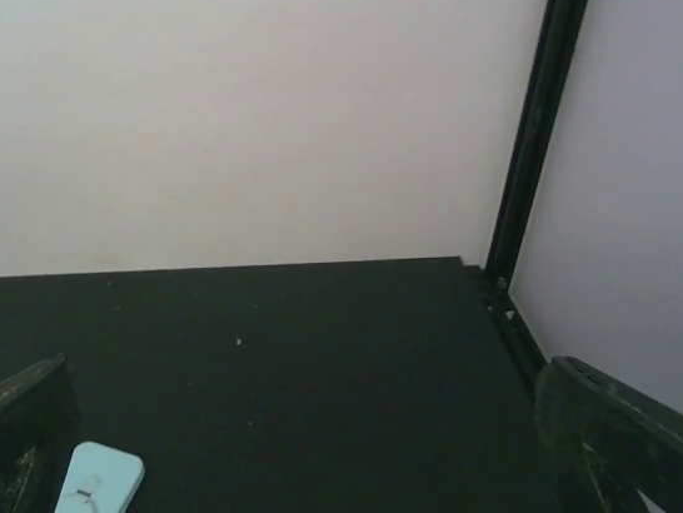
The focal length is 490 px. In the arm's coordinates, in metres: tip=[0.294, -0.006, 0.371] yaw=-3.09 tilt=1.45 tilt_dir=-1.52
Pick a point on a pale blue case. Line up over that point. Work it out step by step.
Pale blue case: at (104, 476)
Going straight down, the gripper lands: below the image
Offset right in the image ≈ -0.190 m
Offset up in the image ≈ 0.178 m
Image right, in the arm's axes = (cos(yaw), sin(yaw)) = (cos(-3.09), sin(-3.09)) = (-0.999, -0.052)
Image up, in the arm's axes = (-sin(yaw), cos(yaw)) = (0.052, -0.999)
Move = offset right × image right + offset up × image up = -0.190 × (-0.999, -0.052) + 0.178 × (0.052, -0.999) = (0.199, -0.168) m
New position = tip + move = (0.294, -0.006) + (0.199, -0.168) = (0.493, -0.174) m
Distance to move = √(0.199² + (-0.168)²) = 0.260 m
Lined up before moving (within 0.02 m)? 0.260 ≥ 0.02, so no
